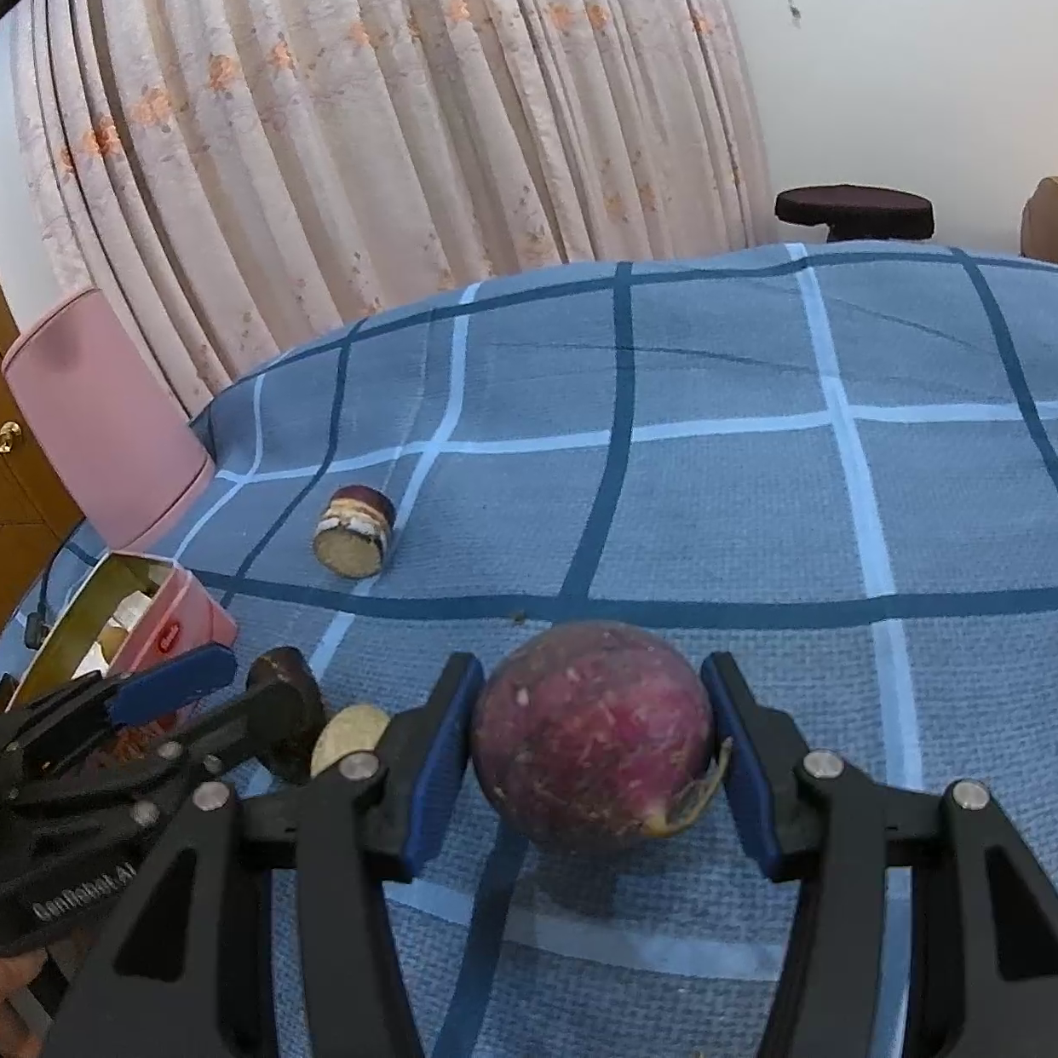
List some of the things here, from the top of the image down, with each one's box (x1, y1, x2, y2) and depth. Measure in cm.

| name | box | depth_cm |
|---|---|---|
| dark brown stool | [775, 184, 934, 242] | 136.5 |
| small cork jar | [313, 485, 396, 579] | 20.9 |
| beige round object | [310, 704, 390, 777] | 12.8 |

